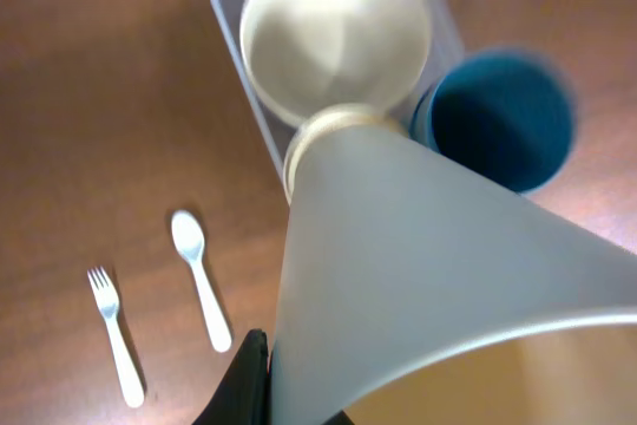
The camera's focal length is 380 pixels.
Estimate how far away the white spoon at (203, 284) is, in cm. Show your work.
Physical span ~ 16.8 cm
Opposite edges: (179, 210), (226, 351)
Span in the image = sqrt((226 - 179)**2 + (351 - 210)**2) = 149 px
Depth = focal length * physical span / span in the image = 380 * 16.8 / 149 = 42.8 cm
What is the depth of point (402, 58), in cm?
36.4
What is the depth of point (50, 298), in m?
0.443
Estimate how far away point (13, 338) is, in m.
0.444
